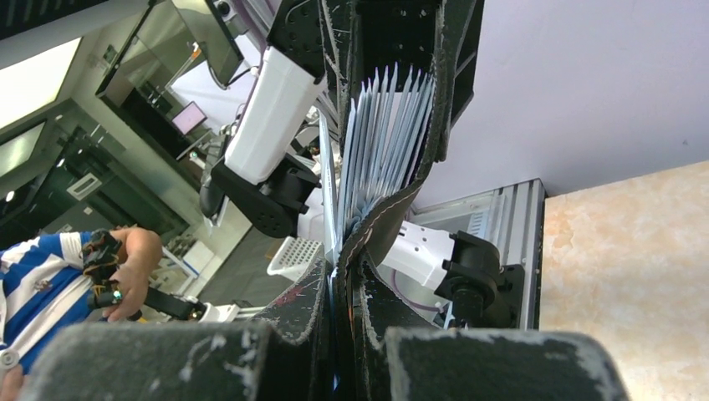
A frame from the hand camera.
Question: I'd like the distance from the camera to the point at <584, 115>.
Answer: About 57.6 centimeters

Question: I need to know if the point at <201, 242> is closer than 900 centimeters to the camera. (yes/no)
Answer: Yes

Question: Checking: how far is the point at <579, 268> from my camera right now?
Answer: About 49.8 centimeters

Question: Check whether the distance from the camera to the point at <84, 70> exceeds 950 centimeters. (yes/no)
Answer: No

